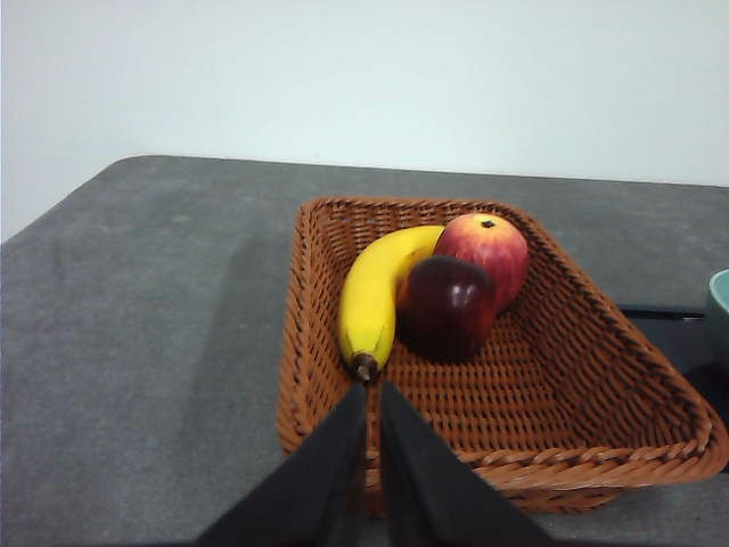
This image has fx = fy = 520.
[request] Need the farther of the point at (179,147) and the wicker basket at (592,377) from the camera.
[reply] the point at (179,147)
[request] From the viewpoint of this shot, is the point at (507,226) under 90cm away?
[reply] yes
[request] Could you estimate how far the point at (583,406) is from the camera (cm)?
[reply] roughly 29.1cm
